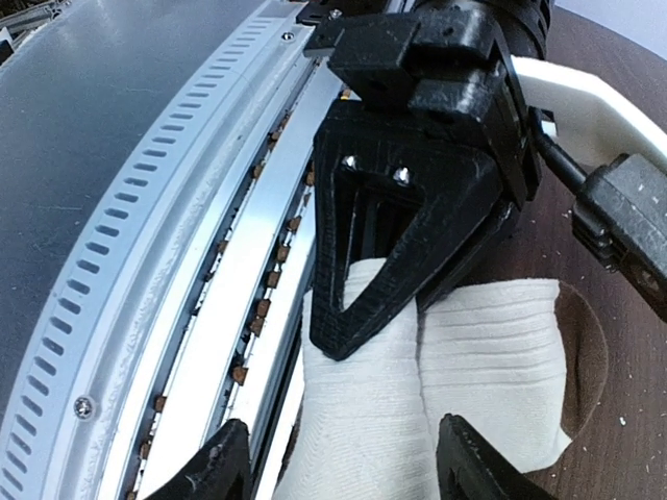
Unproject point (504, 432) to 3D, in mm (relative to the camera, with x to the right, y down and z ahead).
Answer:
(64, 72, 114)

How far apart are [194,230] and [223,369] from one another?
0.069 meters

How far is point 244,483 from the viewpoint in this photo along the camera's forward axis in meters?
0.083

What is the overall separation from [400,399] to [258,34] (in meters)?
0.282

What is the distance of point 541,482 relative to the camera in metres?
0.110

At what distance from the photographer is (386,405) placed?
0.100m

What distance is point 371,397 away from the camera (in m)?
0.101

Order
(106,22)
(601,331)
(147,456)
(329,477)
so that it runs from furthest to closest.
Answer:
(106,22), (601,331), (147,456), (329,477)

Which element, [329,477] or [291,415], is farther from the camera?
[291,415]

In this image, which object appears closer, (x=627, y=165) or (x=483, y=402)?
(x=627, y=165)

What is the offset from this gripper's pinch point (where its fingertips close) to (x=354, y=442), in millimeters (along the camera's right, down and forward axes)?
(3, 4, 3)

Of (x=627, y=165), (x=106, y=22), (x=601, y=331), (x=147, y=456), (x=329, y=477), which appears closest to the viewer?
(x=627, y=165)

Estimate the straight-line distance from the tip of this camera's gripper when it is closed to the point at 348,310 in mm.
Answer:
39

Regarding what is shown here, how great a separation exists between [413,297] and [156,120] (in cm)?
19.6

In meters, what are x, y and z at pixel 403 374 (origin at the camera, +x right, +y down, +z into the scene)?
(0.020, 0.040, 0.105)

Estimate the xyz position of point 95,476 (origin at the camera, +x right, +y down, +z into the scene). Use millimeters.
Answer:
(-104, 98, 104)

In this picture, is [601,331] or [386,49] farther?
[601,331]

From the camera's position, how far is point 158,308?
14.4 centimetres

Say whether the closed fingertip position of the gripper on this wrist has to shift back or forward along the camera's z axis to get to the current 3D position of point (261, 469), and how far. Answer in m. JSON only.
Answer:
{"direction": "forward", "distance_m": 0.026}

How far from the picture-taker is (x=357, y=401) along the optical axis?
102mm

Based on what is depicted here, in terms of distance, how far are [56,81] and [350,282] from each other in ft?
1.133

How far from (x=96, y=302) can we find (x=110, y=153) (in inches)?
4.00

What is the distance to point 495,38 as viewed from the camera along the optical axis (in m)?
0.072

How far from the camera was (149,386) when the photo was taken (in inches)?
5.03

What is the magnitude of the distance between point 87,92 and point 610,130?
1.105 feet

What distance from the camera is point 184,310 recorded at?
0.483 feet

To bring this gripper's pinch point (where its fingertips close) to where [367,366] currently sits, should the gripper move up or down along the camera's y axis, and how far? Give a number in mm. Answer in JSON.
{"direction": "up", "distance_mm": 18}
